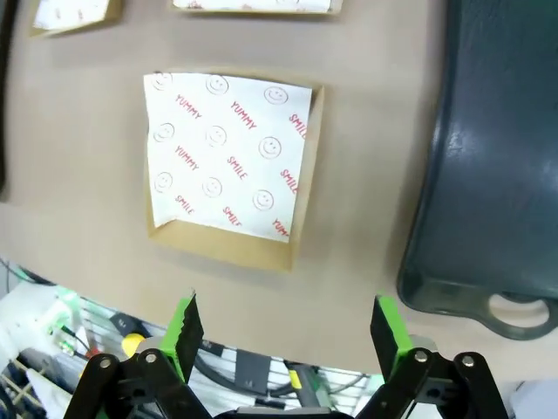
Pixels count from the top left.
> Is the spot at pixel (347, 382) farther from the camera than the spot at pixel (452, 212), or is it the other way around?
spot at pixel (347, 382)
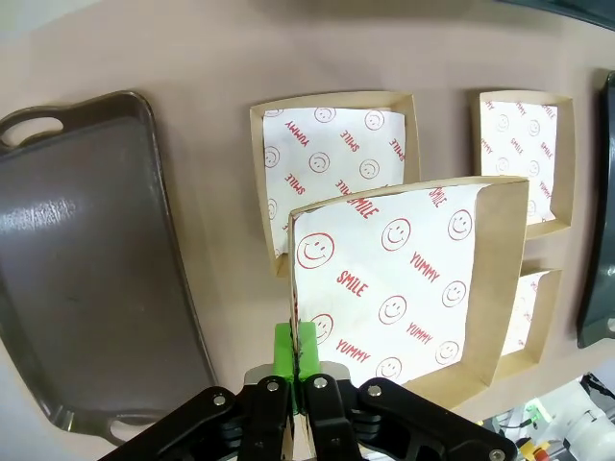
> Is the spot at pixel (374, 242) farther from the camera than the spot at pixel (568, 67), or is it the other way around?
spot at pixel (568, 67)
